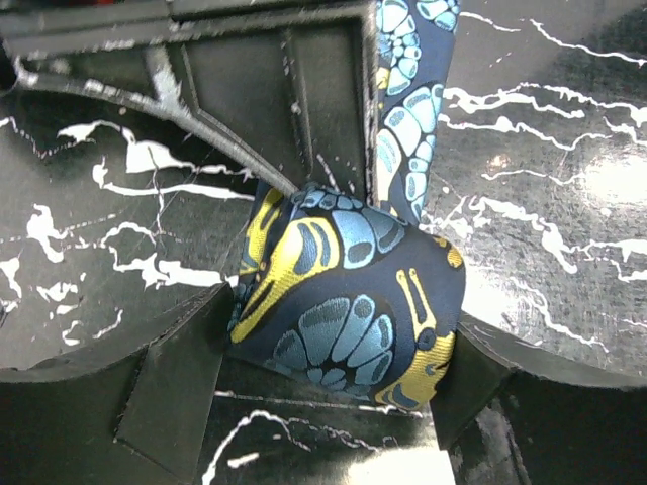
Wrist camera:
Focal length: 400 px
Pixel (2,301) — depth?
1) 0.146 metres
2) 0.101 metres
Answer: 1) 0.146 metres
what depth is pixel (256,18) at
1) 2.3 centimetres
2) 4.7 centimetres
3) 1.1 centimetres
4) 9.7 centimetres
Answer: 4) 9.7 centimetres
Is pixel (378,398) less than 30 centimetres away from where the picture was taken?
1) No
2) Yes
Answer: 2) Yes
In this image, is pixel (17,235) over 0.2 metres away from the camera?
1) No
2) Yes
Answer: 1) No
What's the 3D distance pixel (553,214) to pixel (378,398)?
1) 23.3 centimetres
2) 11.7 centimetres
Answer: 2) 11.7 centimetres
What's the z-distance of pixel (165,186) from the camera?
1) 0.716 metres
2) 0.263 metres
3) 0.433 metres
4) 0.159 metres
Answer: 4) 0.159 metres
